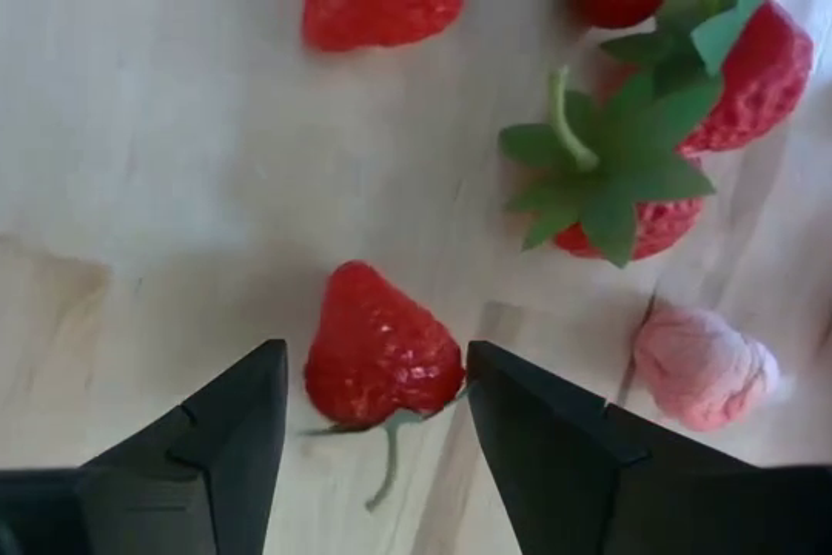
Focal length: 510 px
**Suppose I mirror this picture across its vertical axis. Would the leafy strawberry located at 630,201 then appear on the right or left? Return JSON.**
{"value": "left"}

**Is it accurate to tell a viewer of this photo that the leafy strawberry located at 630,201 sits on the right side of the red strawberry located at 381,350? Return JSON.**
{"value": "yes"}

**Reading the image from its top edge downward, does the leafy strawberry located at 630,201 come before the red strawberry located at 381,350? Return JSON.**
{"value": "yes"}

